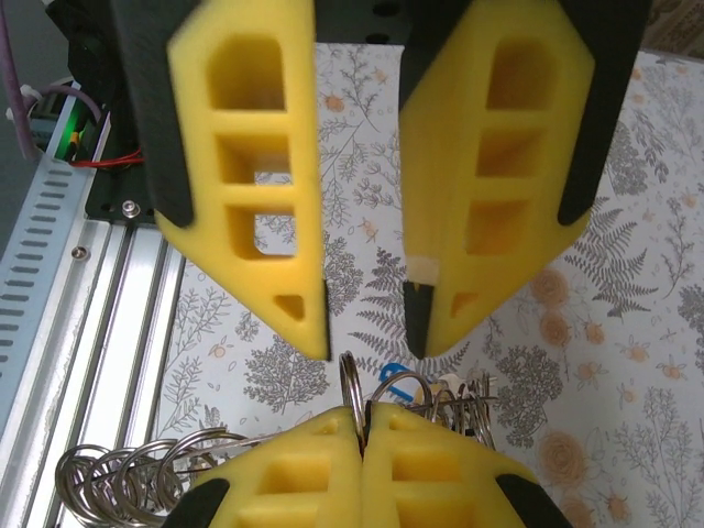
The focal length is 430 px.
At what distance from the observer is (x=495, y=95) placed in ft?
0.248

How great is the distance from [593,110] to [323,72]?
1.406 ft

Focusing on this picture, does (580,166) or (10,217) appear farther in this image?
(10,217)

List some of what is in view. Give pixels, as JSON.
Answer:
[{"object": "thin silvery keyring", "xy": [352, 381]}]

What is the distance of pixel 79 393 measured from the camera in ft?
0.967

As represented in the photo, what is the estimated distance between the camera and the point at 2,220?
1.085 feet

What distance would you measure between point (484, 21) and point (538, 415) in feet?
1.157

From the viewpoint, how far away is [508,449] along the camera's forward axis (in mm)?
332

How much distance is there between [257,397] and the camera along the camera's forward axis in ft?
1.031

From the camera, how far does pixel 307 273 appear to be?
0.235ft

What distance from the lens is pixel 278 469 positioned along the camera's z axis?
0.071 metres

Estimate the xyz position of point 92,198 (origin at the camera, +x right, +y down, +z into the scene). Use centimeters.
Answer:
(-21.1, -5.2, 34.2)

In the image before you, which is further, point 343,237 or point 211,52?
point 343,237

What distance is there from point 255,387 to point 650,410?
0.334 meters

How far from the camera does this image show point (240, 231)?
72 mm

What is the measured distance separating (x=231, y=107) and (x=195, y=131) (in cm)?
1.0

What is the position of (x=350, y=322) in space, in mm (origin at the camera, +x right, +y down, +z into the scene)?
(-4, 48, 349)

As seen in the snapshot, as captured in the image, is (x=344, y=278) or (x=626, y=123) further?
(x=626, y=123)
